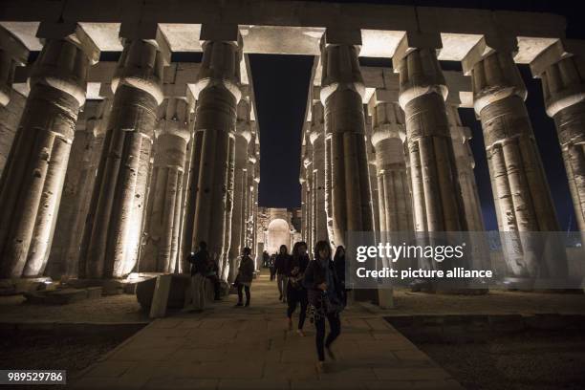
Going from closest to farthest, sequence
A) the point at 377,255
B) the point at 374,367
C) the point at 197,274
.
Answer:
the point at 374,367 < the point at 197,274 < the point at 377,255

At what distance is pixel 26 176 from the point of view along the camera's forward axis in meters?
8.07

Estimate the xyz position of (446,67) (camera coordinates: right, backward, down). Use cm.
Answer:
(1158, -2016, -958)

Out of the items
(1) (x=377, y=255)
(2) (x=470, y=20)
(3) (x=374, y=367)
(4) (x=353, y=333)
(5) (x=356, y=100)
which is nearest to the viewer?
(3) (x=374, y=367)

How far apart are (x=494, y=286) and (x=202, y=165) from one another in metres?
10.6

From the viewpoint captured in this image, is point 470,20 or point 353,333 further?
point 470,20

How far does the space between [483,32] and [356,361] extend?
494 inches

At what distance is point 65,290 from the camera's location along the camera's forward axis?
21.2 ft

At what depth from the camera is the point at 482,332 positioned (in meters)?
4.75

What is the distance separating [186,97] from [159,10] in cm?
369

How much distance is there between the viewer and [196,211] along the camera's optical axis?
25.5 ft

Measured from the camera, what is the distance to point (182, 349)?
11.4 ft

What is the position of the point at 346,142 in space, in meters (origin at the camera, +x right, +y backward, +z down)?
(1.67, -8.28, -1.61)

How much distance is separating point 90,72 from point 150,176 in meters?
5.23

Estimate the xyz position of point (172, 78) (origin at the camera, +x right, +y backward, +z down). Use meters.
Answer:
(-5.62, -12.59, -5.45)

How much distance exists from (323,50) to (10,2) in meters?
11.3

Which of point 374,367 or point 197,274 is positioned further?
point 197,274

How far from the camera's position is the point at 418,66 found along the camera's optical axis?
962 cm

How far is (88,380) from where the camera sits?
8.78ft

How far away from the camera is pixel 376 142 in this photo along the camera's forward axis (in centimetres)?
1398

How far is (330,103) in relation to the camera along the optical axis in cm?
889

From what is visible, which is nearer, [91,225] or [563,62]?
[91,225]

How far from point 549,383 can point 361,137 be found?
261 inches
